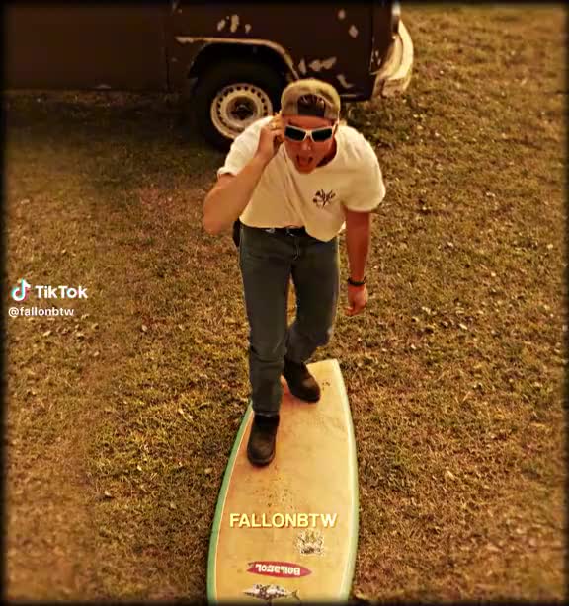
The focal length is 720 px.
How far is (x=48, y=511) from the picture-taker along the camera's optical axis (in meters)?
4.60

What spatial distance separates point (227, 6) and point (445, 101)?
294 cm

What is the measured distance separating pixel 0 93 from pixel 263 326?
577 cm

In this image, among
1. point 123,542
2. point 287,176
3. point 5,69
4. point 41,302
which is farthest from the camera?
point 5,69

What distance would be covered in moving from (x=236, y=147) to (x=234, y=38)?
12.1ft

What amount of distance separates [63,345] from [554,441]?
12.3ft

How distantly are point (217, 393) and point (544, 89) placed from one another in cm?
596

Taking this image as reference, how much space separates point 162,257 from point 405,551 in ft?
10.7

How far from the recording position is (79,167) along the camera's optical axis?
23.8ft

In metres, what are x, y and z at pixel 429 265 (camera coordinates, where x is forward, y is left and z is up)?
(6.34, -1.27, 0.33)

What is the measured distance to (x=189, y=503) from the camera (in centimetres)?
465

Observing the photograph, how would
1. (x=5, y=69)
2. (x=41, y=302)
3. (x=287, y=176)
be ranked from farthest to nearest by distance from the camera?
1. (x=5, y=69)
2. (x=41, y=302)
3. (x=287, y=176)

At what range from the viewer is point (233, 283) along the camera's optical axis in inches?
242

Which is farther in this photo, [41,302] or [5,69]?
[5,69]

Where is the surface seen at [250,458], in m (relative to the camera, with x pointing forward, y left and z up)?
(4.71, 0.22, -1.02)

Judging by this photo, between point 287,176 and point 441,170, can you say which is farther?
point 441,170

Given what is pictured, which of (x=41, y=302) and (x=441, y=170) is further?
(x=441, y=170)

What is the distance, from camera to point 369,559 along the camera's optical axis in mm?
4391

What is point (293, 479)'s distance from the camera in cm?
463

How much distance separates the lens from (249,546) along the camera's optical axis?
4305 millimetres

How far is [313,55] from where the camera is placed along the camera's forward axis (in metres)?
6.80

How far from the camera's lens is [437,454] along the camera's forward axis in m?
4.96

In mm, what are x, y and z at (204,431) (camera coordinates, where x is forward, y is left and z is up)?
(5074, 560, -907)
